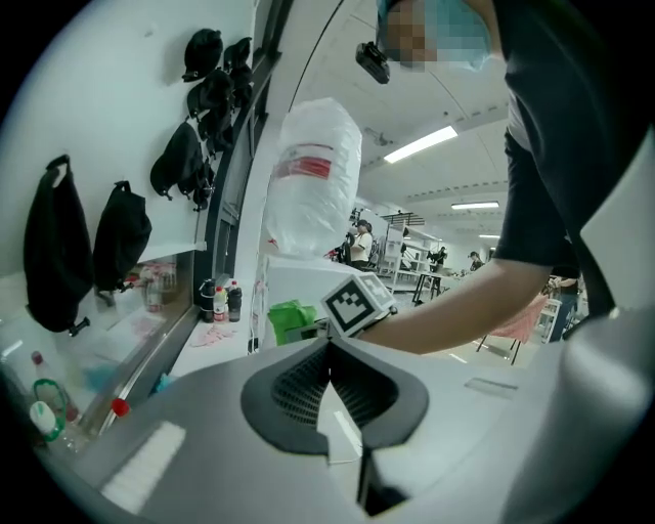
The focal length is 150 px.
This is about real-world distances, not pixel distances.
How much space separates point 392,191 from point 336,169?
4657 millimetres

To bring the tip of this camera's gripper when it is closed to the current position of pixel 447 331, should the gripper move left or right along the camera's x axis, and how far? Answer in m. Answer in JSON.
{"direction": "right", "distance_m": 0.140}

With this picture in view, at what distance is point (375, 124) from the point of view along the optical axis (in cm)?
183.5

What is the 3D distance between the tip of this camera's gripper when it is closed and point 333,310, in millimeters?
91

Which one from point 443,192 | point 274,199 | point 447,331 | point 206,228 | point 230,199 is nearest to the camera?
point 447,331

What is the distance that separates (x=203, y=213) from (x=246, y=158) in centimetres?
102.6

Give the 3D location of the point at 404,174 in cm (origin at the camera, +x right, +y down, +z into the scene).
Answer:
(181.5, -204.6, 313.3)

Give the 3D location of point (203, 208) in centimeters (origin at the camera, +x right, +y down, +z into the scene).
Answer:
(-67.7, -28.7, 67.8)

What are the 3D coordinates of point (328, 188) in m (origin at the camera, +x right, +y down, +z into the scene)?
(0.001, -0.181, 0.365)

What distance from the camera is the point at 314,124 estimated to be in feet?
1.15

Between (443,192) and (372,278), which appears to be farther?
(443,192)

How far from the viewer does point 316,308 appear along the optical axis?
0.37 m

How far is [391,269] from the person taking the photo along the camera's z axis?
153.75 inches

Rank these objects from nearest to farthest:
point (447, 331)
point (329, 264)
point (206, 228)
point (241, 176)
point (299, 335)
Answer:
point (447, 331) → point (299, 335) → point (329, 264) → point (206, 228) → point (241, 176)

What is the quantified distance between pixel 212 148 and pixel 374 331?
105.8 cm

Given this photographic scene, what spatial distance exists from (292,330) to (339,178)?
0.37 meters

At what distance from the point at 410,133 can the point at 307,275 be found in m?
2.83

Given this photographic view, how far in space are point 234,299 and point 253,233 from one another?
1056 mm

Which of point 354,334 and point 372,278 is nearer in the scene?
point 354,334

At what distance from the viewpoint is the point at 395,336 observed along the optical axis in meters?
0.18

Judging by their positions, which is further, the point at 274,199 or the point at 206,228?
the point at 206,228

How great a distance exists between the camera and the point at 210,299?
712 mm

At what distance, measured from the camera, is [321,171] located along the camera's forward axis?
35.5 centimetres

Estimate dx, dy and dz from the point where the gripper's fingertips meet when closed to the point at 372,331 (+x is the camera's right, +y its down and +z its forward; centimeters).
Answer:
(5.1, 4.1, 8.2)

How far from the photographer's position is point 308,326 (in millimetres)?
236

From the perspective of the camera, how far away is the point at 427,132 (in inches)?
59.02

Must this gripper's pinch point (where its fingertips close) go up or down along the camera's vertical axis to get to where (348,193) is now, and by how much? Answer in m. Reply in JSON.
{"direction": "up", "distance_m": 0.237}
